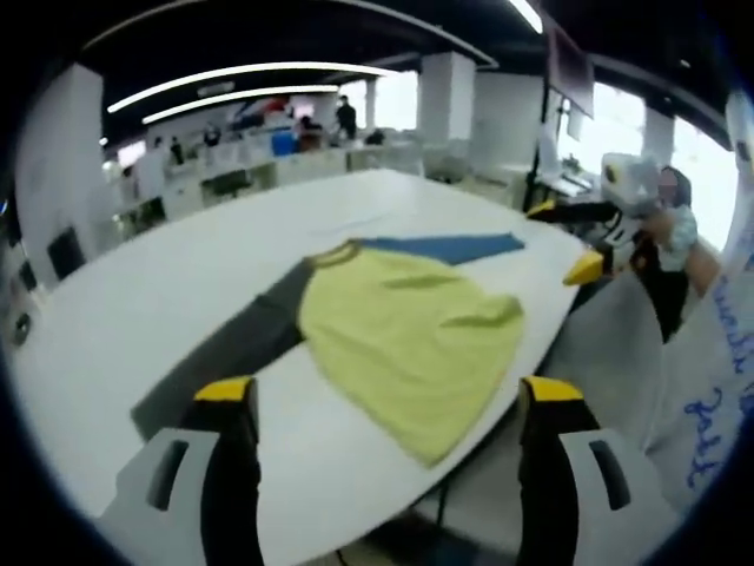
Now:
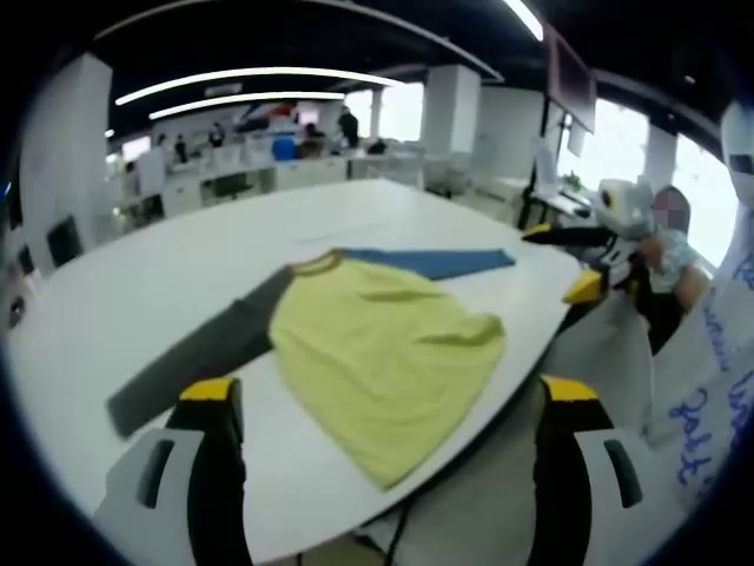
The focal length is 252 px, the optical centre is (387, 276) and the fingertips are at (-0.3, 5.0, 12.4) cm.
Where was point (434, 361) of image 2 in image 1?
[462, 341]
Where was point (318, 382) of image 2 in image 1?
[355, 369]
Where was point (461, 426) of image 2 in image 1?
[493, 401]
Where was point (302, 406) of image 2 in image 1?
[341, 393]
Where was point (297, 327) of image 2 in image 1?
[326, 317]
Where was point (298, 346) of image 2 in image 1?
[329, 335]
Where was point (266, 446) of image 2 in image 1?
[306, 433]
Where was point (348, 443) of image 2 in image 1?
[390, 425]
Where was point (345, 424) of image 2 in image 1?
[385, 407]
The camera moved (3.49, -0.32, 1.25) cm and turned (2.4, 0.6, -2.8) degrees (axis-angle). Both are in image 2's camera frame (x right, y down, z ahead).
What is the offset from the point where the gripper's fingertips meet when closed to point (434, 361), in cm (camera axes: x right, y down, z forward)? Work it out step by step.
Match in image 1: (462, 341)
Lens distortion: too large to triangulate
Estimated depth: about 32.9 cm
Right of the camera: about 6.5 cm
Down from the camera: about 11.7 cm
Offset = (right, down, depth) - fingertips = (6.5, 11.7, 32.9) - (-0.3, 5.0, 12.4) = (6.8, 6.7, 20.5) cm
If I closed now, would that point be between the fingertips? no
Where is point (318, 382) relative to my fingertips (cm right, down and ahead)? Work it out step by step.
Match in image 1: (355, 369)
Lens distortion: too large to triangulate
Estimated depth: about 28.3 cm
Right of the camera: about -8.5 cm
Down from the camera: about 13.1 cm
Offset = (right, down, depth) - fingertips = (-8.5, 13.1, 28.3) - (-0.3, 5.0, 12.4) = (-8.2, 8.1, 15.9) cm
If I closed now, would that point be between the fingertips? no
